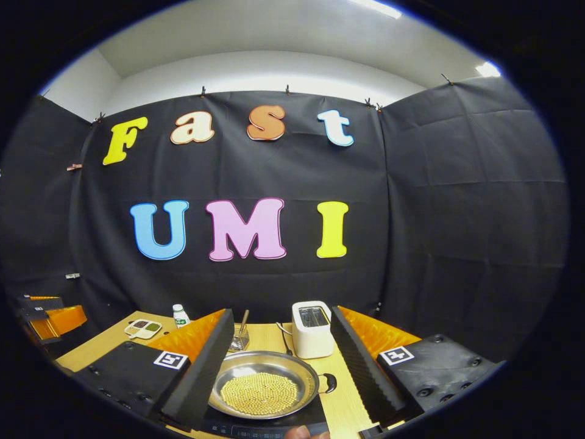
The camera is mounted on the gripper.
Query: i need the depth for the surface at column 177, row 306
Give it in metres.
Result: Close to 0.550 metres.
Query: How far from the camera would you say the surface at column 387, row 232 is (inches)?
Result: I'd estimate 41.6 inches.
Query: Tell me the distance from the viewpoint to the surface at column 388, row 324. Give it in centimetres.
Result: About 90.1 centimetres.
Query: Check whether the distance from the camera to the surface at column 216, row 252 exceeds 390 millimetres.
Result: yes
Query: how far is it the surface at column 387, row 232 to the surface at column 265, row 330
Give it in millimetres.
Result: Roughly 876 millimetres in a straight line.
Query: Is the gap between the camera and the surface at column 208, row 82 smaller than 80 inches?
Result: yes
